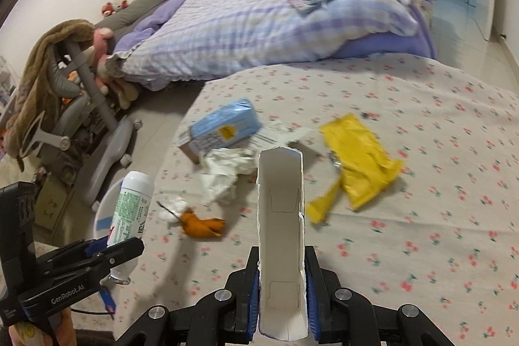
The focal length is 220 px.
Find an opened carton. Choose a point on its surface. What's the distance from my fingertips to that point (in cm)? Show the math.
Where the fingertips would meet: at (285, 258), depth ≈ 12.9 cm
Opened carton: at (282, 232), depth ≈ 9.6 cm
Ahead = object depth - fingertip depth = 9.6 - 12.9 = -3.3 cm
Right of the fingertips ≈ -0.2 cm
Down from the fingertips ≈ -2.1 cm
Distance = sqrt(ahead^2 + right^2 + down^2) = sqrt((-3.3)^2 + (-0.2)^2 + (-2.1)^2) = 3.9 cm
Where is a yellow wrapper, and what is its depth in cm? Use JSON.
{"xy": [357, 167], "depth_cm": 22.8}
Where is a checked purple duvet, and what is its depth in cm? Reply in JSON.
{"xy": [282, 24], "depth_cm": 34.4}
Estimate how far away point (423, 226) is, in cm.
19.6
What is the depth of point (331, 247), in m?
0.21
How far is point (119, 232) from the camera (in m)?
0.17
